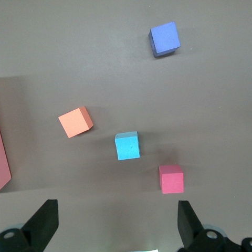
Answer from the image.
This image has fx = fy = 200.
Is the orange block @ (75, 122) beyond where the jaws end up after a 60 cm advance along their pointing direction?
No
Is the blue block @ (127, 146) beyond where the jaws end up after a 20 cm advance along their pointing direction?
Yes
Is the red block @ (170, 179) beyond where the jaws end up after a 70 cm advance along their pointing direction?
No
Is the purple block @ (164, 39) beyond where the jaws end up after a 20 cm advance along their pointing direction?
Yes
Do the fingers need to come up or go down in the wrist cam's view to aim at the orange block @ (75, 122)?
Head up to aim at the orange block @ (75, 122).
how far left-right is the red block @ (170, 179) relative to the hand
It's 11.5 cm right.
How far sideways must you move the gripper to be aligned with the orange block @ (75, 122)?
It's 13.2 cm left.
